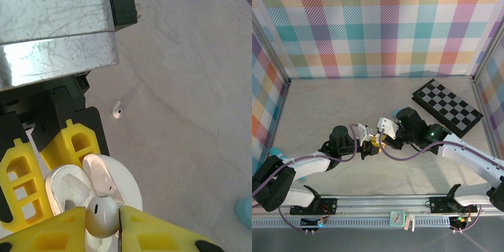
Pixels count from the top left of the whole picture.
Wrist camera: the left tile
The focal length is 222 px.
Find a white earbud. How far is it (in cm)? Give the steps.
Pixel: (102, 216)
Edges: (102, 196), (102, 238)
Apparent size = 238 - 196 = 42 px
Physical size ≈ 1.6 cm
Distance from the camera = focal length * physical size / apparent size = 222 * 1.6 / 42 = 8.5 cm
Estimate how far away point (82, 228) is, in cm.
7.2
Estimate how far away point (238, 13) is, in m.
0.497
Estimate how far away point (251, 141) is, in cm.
37.6
